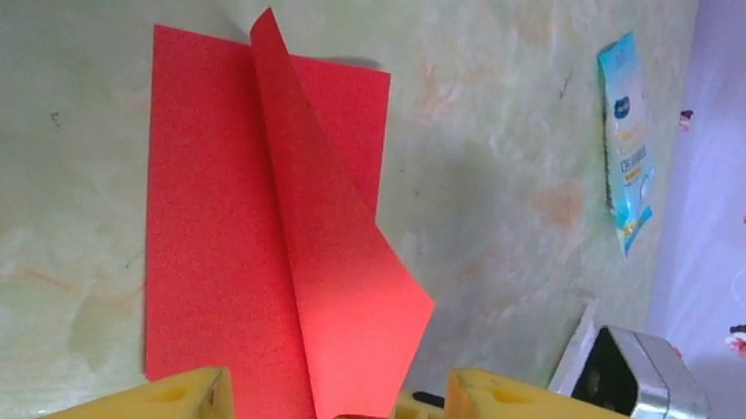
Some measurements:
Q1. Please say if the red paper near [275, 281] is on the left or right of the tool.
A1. Left.

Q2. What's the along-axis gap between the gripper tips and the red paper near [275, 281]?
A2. 0.079 meters.

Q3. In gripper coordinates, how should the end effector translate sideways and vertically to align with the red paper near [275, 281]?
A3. Left 0.022 meters, down 0.046 meters.

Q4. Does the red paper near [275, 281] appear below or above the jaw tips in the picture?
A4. Above.

